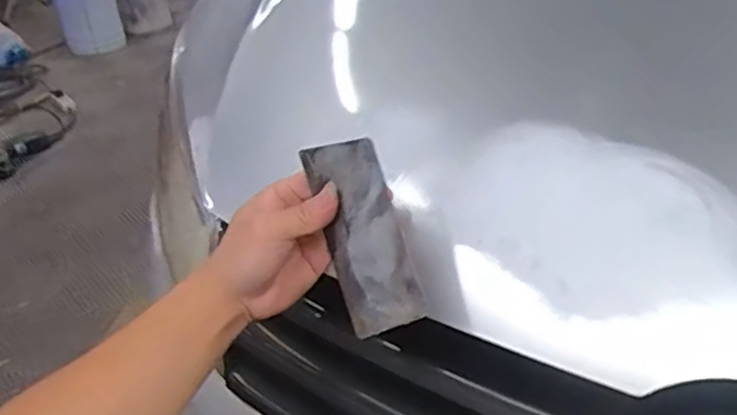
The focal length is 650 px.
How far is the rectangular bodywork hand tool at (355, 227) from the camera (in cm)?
41.5
